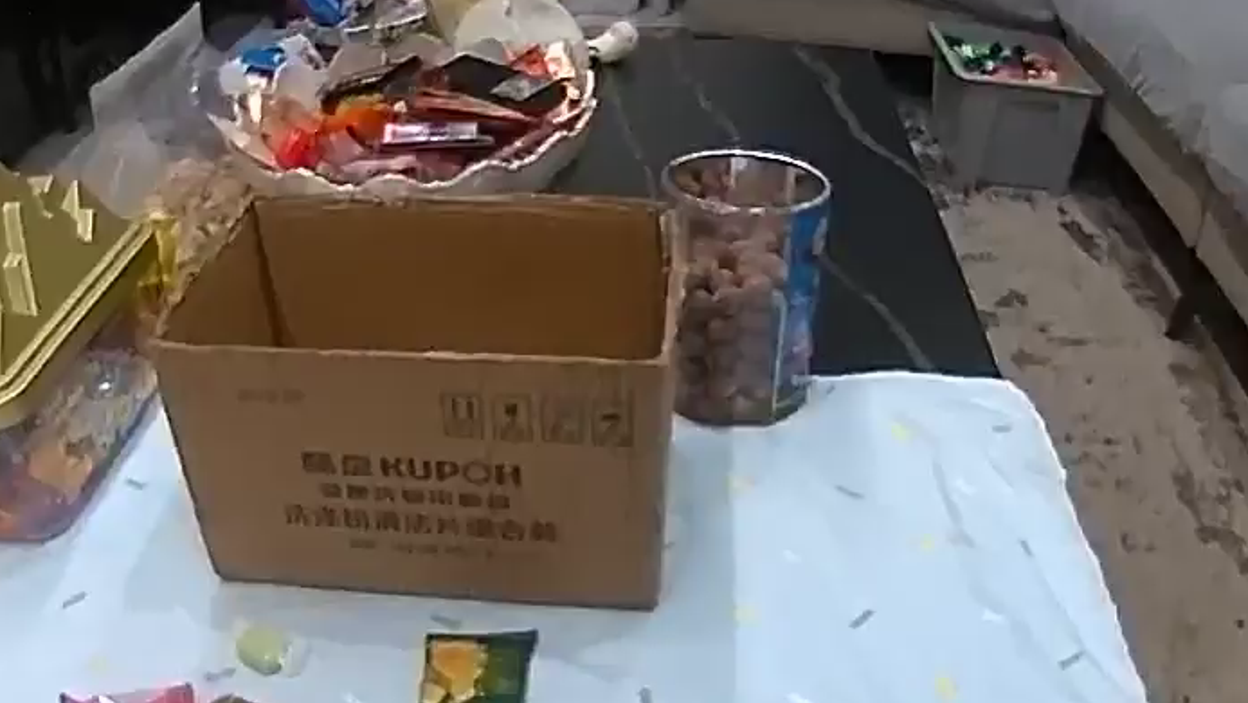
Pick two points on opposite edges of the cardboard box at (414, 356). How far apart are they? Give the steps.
Real size ~ 20.1 cm
Edges: (405, 592), (421, 205)
Size in pixels = sqrt((421 - 405)**2 + (592 - 205)**2) = 387 px
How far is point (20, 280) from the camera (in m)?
0.544
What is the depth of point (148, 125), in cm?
74.4
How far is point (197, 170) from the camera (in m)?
0.887
